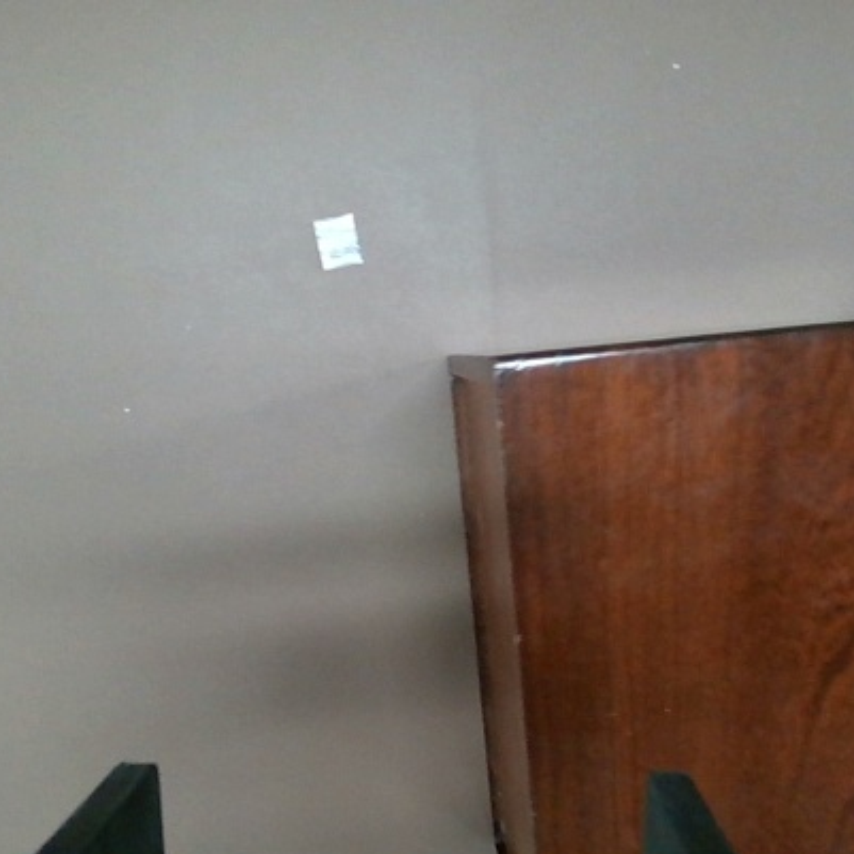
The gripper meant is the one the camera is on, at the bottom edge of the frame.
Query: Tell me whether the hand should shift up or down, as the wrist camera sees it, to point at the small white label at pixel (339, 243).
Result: Go up.
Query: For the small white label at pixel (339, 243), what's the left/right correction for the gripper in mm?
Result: Roughly 42 mm left for the small white label at pixel (339, 243).
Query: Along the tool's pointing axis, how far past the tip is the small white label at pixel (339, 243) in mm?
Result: 358 mm forward.
